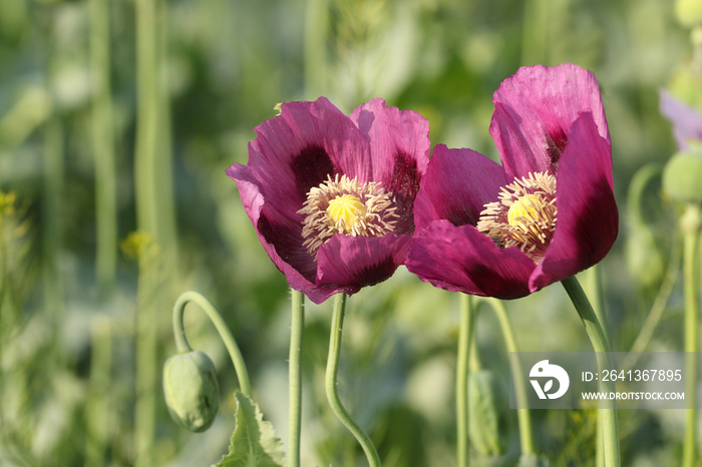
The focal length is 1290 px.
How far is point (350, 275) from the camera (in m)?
0.447
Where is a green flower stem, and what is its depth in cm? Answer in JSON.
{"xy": [517, 379], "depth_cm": 55.5}
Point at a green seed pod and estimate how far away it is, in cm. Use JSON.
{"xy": [483, 413], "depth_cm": 56.7}
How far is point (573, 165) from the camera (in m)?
0.417
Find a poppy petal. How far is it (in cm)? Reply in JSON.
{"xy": [580, 206], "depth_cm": 42.1}
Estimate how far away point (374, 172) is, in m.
0.504
